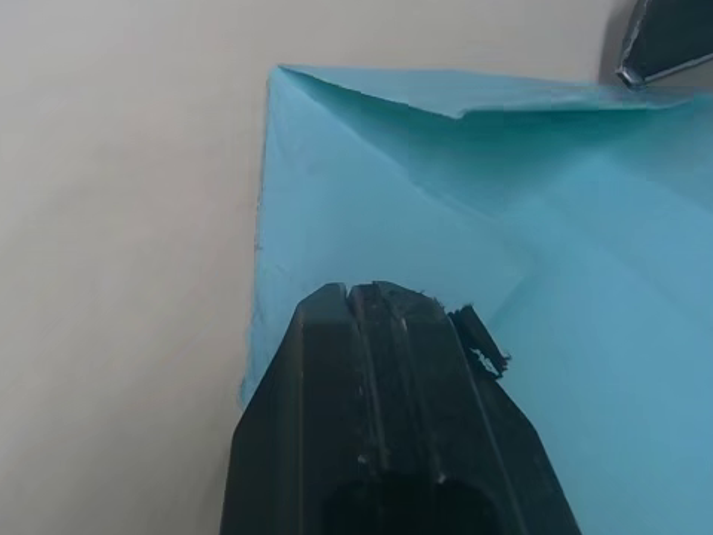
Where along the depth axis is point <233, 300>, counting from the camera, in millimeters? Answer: about 103 millimeters
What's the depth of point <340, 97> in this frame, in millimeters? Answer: about 116 millimeters
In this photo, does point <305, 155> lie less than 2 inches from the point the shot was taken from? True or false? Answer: false
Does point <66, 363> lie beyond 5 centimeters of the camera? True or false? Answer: true
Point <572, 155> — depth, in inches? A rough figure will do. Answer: about 5 inches
